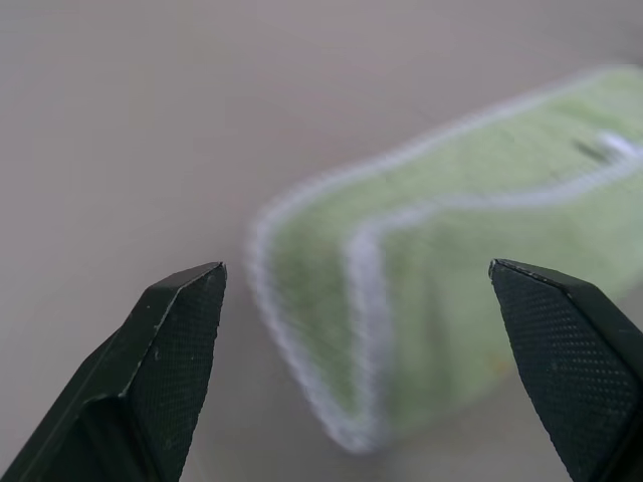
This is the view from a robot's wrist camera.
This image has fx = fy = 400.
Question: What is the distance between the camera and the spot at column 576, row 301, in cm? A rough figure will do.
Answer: The spot at column 576, row 301 sits about 7 centimeters away.

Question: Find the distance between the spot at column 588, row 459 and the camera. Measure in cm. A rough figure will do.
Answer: The depth is 7 centimeters.

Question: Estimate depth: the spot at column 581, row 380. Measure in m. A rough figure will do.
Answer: Estimated at 0.07 meters.

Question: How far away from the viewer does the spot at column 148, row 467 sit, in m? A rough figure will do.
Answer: Roughly 0.06 meters from the viewpoint.

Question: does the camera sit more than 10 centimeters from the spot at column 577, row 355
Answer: No.

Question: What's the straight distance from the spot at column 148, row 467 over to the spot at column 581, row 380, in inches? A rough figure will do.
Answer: roughly 3 inches

